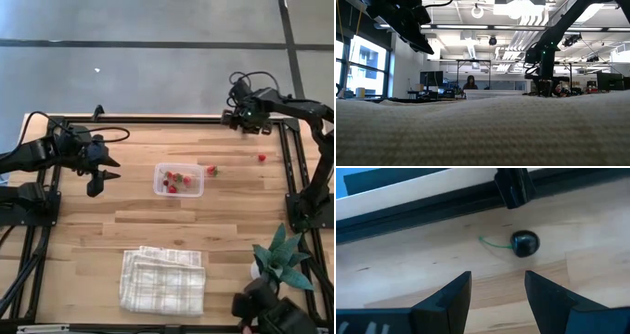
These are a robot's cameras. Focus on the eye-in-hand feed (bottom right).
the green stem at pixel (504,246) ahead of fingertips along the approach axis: 1.7 inches
